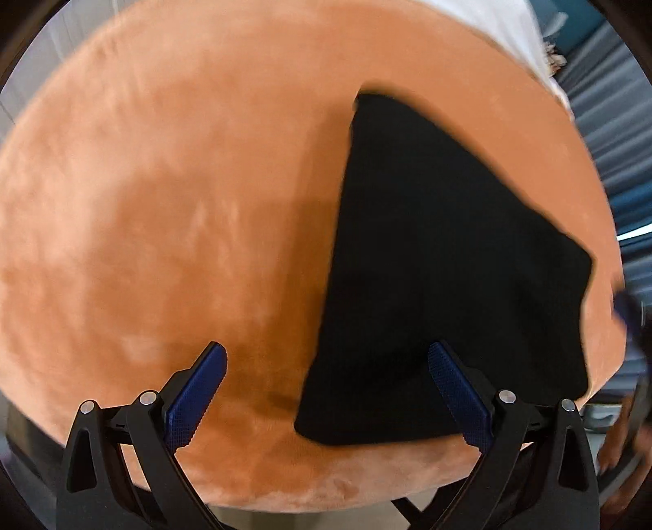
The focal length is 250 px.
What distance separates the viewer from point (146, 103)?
13.5cm

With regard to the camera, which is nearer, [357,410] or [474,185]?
[357,410]

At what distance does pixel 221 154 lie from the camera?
145mm

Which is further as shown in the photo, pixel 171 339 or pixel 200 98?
pixel 200 98

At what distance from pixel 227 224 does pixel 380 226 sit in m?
0.087

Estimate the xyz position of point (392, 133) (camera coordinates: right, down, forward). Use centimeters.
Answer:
(4.2, -9.5, 14.8)

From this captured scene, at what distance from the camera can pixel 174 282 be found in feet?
0.401

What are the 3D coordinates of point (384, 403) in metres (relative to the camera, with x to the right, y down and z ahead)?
(0.030, 0.069, 0.122)

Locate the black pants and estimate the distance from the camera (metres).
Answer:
[440, 261], 0.133 metres

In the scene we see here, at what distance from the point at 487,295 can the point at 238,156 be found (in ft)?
0.595

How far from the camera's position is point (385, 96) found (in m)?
0.155

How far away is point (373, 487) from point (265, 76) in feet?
1.105

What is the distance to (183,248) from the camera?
12.7 cm

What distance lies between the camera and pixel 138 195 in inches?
4.88

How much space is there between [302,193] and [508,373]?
180mm

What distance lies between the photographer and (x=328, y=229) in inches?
6.03

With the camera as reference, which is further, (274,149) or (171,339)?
(274,149)

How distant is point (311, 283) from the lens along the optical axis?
144 mm
